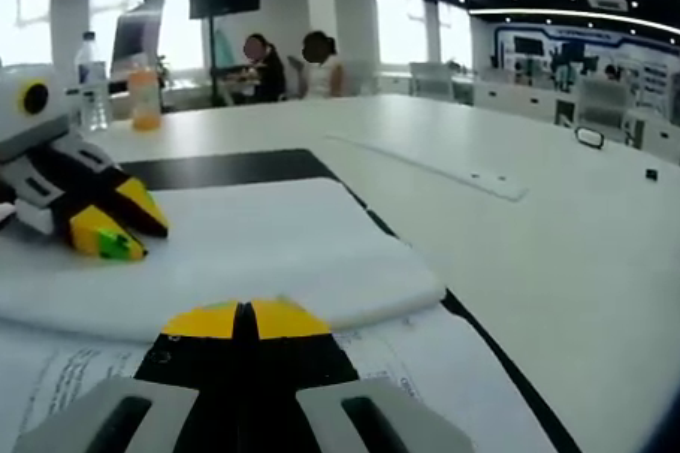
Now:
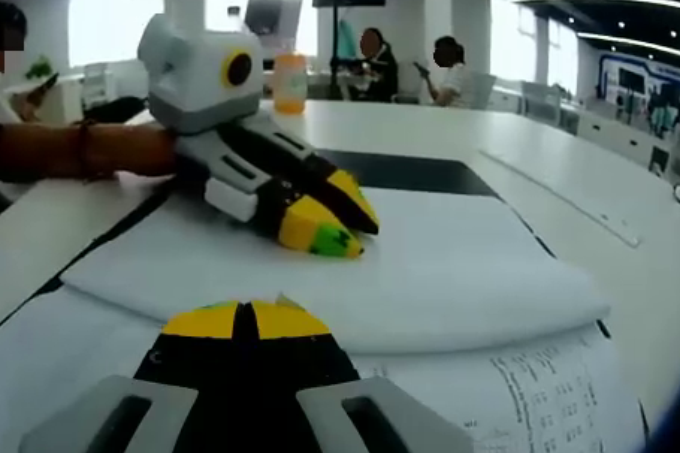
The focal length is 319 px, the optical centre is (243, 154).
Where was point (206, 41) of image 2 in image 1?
[3, 76]
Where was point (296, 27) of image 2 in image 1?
[157, 43]
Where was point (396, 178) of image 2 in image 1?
[223, 176]
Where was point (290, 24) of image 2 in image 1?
[152, 41]
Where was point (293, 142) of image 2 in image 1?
[94, 157]
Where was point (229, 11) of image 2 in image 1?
[85, 37]
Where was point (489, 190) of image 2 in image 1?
[325, 172]
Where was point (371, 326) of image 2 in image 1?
[133, 315]
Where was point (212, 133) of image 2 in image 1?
[24, 158]
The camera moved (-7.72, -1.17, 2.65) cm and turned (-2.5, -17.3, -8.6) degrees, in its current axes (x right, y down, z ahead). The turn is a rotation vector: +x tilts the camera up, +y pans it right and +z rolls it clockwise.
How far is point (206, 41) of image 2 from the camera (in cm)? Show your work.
Same point in image 1: (3, 76)
Lens distortion: too large to triangulate
Depth by eye ≈ 18.6 cm
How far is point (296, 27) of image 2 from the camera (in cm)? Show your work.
Same point in image 1: (157, 43)
Lens distortion: too large to triangulate
Depth by eye ≈ 83.3 cm
